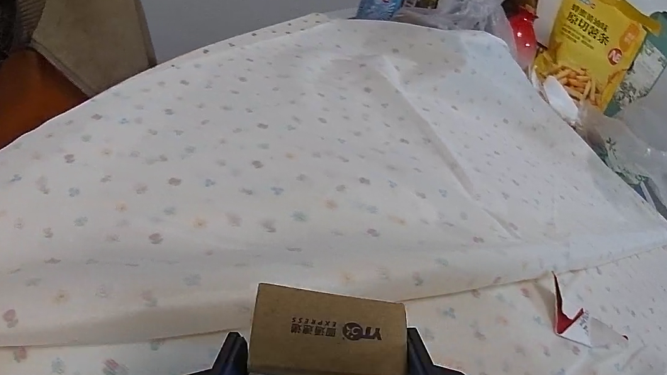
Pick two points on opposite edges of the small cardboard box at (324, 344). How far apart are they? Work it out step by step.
Physical span: about 4.5 cm
Endpoints: (251, 334), (406, 356)
Span in the image = sqrt((406 - 251)^2 + (356 - 334)^2) = 157 px
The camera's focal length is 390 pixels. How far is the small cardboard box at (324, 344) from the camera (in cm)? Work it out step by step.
Distance = focal length * physical span / span in the image = 390 * 4.5 / 157 = 11.2 cm
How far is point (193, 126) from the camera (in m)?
0.26
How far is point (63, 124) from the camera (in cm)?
21.6
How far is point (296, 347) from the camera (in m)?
0.10
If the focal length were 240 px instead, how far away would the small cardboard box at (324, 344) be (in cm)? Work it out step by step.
Distance = focal length * physical span / span in the image = 240 * 4.5 / 157 = 6.9 cm
